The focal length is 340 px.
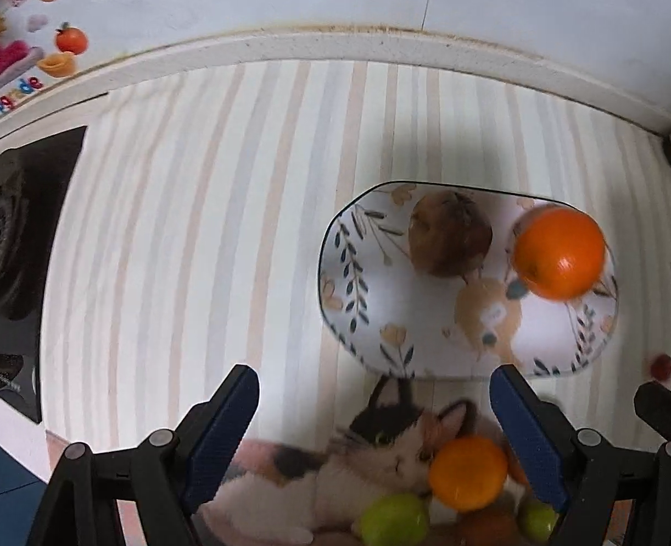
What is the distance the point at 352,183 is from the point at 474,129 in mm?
145

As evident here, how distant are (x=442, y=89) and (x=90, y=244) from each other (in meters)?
0.434

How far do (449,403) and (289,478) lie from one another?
0.511 feet

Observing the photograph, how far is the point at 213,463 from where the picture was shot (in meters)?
0.076

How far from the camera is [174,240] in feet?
1.003

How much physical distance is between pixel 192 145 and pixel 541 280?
0.358m

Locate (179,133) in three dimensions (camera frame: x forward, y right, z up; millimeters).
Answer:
(331, -181, 156)

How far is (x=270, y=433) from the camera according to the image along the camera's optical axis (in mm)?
266

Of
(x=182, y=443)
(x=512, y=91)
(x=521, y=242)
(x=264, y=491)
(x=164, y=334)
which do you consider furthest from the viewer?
(x=512, y=91)

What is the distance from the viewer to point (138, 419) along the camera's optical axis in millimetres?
274

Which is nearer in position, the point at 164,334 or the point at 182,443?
the point at 182,443

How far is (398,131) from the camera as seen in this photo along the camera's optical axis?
312mm

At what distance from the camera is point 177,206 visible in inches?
12.31

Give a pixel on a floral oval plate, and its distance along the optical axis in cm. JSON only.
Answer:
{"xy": [365, 331], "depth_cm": 26.3}

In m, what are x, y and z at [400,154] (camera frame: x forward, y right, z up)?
(0.307, 0.061, 0.114)

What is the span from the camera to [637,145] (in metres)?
0.294

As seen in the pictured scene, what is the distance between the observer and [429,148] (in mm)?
306

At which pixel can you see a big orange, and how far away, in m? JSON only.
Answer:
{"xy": [560, 254], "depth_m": 0.203}

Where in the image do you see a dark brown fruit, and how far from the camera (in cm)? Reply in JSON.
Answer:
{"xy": [450, 235], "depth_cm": 21.8}

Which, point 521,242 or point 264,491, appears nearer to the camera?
point 521,242
